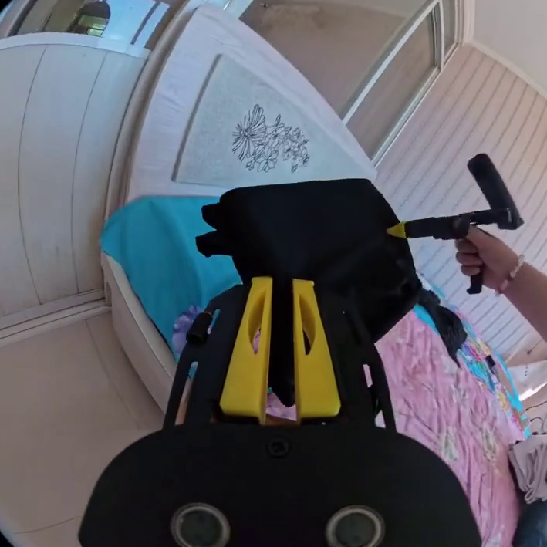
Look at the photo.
[request] distance camera the surface at (434,309)
No need to be exact.
[reply] 1.3 m
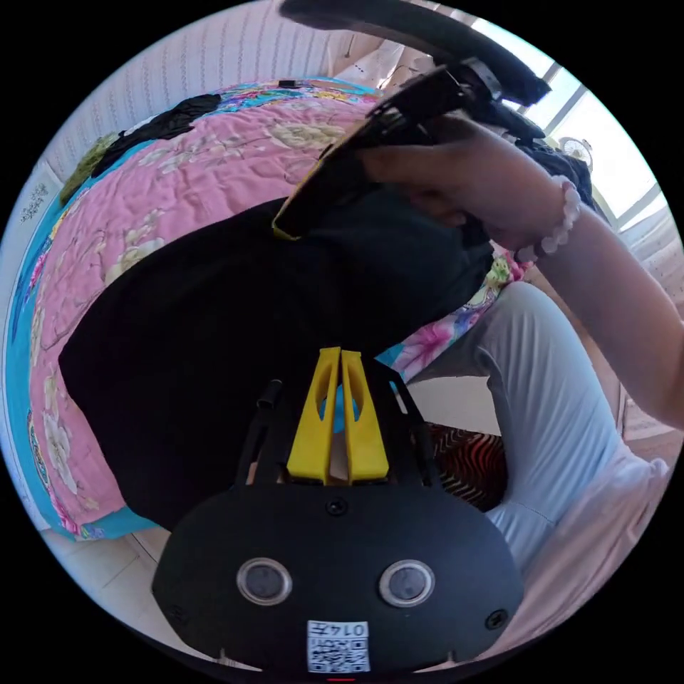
[request] distance camera the surface at (500,254)
No need to be exact.
[reply] 0.3 m
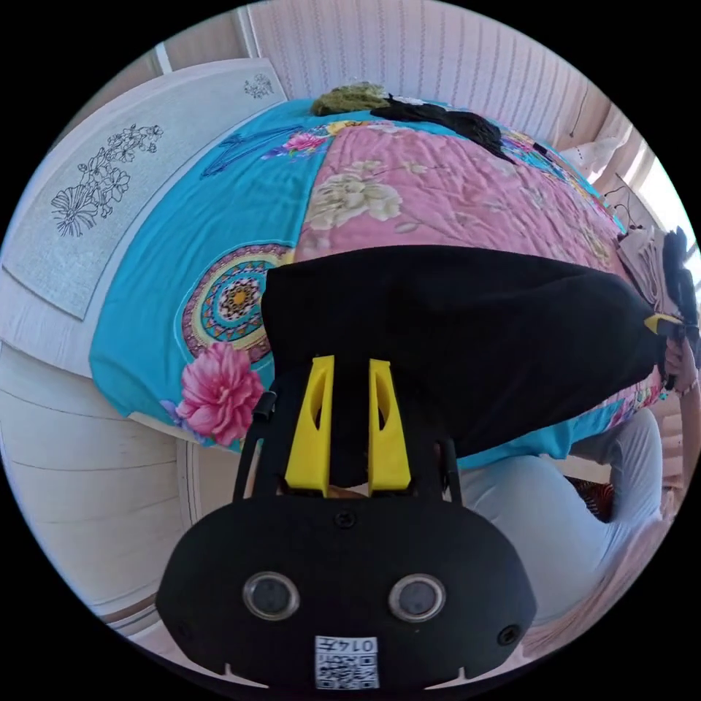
[request] distance camera the surface at (201,357)
No need to be exact.
[reply] 0.3 m
